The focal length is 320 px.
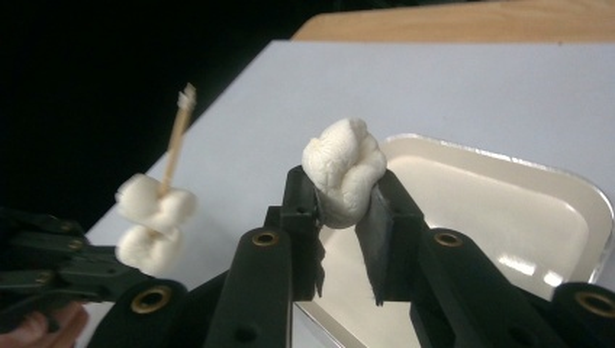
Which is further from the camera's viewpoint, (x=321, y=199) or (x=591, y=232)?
(x=591, y=232)

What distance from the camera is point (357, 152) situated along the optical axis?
94 millimetres

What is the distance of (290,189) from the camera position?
0.090 metres

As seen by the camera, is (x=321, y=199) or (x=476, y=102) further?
(x=476, y=102)

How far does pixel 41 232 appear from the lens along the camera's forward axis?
182 millimetres

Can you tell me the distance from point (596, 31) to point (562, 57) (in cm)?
5.6

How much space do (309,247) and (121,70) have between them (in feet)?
3.057

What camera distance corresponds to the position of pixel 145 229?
139mm

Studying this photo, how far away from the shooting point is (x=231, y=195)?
1.105 ft

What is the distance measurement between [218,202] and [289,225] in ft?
0.921

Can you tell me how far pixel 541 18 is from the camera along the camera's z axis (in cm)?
30.2

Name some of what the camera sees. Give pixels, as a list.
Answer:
- skewer (174, 141)

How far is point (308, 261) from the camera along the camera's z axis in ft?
0.257

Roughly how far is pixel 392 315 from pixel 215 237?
187 mm

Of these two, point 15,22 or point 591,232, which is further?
point 15,22

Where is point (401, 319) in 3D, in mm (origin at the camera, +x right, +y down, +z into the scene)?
(56, 87, 186)

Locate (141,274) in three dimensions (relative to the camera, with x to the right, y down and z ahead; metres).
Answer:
(-0.086, 0.053, 0.163)

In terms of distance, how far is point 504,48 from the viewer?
10.87 inches
